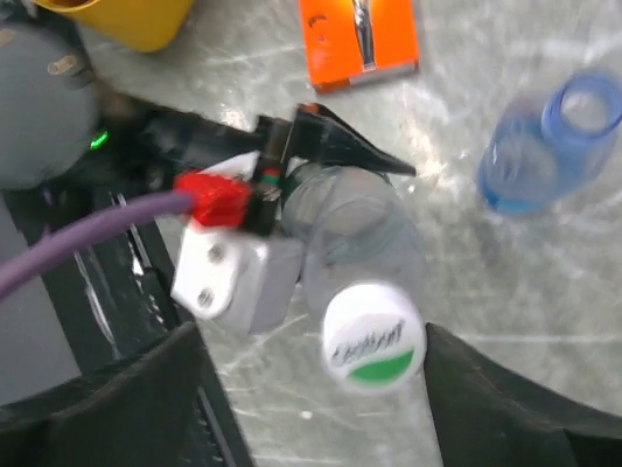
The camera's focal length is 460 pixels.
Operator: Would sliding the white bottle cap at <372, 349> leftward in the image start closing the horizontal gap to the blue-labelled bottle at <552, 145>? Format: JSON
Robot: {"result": "no"}
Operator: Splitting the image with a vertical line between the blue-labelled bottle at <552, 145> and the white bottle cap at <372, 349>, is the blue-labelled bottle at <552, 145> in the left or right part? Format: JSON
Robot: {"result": "right"}
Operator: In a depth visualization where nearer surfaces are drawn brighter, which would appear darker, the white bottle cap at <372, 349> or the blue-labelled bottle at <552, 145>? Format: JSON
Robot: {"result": "the blue-labelled bottle"}
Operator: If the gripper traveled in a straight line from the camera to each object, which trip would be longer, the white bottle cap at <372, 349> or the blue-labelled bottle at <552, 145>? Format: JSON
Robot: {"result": "the blue-labelled bottle"}
